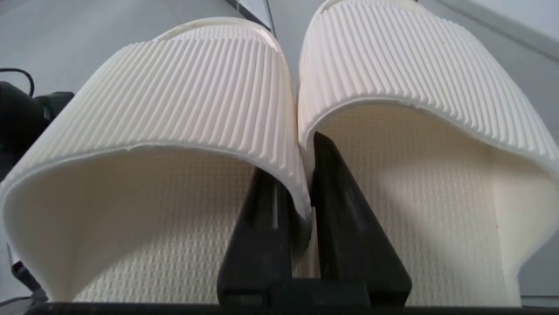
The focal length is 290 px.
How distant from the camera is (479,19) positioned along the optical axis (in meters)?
0.242

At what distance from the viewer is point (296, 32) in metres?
1.126

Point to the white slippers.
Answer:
(394, 96)
